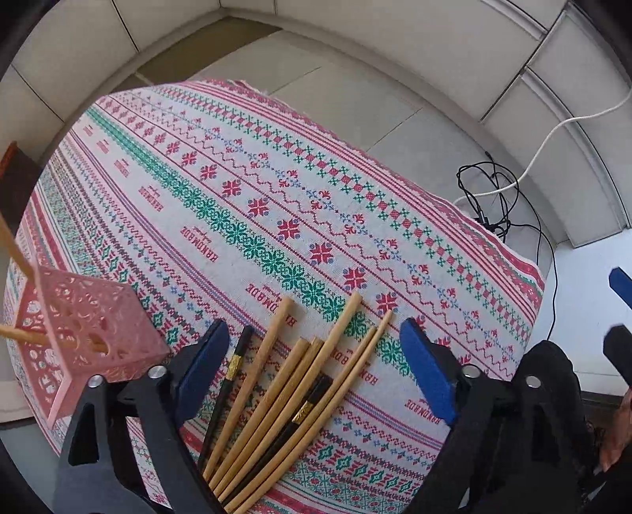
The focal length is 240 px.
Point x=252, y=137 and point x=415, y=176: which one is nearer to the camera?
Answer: point x=252, y=137
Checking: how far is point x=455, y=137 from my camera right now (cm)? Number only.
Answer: 50.0
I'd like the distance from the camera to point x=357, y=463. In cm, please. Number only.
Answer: 13.5
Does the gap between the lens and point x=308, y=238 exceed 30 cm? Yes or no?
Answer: no
